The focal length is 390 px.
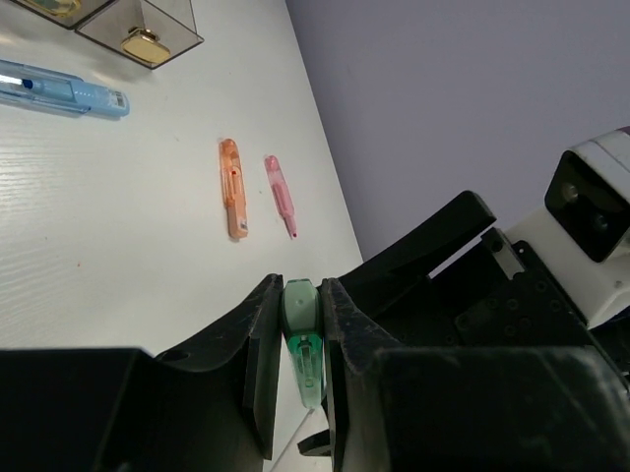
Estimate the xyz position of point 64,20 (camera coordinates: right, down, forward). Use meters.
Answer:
(-0.189, -0.166, 0.285)

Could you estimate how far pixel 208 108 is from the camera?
43.8 cm

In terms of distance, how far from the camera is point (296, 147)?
630 millimetres

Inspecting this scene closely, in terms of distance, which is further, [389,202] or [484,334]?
[389,202]

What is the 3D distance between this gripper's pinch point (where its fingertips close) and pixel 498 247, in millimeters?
109

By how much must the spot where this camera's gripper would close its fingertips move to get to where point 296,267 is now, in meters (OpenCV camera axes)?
(-0.023, 0.020, 0.388)

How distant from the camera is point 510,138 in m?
0.701

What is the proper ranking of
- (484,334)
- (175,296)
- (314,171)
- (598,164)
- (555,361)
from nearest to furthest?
(555,361) < (598,164) < (484,334) < (175,296) < (314,171)

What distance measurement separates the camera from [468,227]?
0.610ft

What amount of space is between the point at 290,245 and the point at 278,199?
0.066 m

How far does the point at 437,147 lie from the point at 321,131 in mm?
230

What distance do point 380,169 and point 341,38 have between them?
276 mm

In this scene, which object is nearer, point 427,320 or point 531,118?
point 427,320

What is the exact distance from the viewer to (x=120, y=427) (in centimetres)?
3.1

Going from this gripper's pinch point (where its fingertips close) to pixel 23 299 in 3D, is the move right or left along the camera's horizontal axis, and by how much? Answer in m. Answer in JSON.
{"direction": "left", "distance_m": 0.170}

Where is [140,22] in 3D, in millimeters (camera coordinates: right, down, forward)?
(-142, -175, 304)

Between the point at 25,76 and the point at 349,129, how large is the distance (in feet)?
2.067

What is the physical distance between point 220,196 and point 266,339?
13.99 inches

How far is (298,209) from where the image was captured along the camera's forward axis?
0.585 metres

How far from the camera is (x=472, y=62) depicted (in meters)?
0.698

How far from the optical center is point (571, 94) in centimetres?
65.2

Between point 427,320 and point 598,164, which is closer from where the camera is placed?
point 598,164

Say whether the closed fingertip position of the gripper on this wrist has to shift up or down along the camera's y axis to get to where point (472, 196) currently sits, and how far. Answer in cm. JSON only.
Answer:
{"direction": "up", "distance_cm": 3.9}

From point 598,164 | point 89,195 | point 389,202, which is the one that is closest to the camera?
point 598,164

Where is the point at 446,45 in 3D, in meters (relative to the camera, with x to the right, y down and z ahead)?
(0.239, -0.364, 0.708)

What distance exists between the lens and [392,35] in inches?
29.12

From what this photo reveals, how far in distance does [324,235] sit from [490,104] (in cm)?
39.4
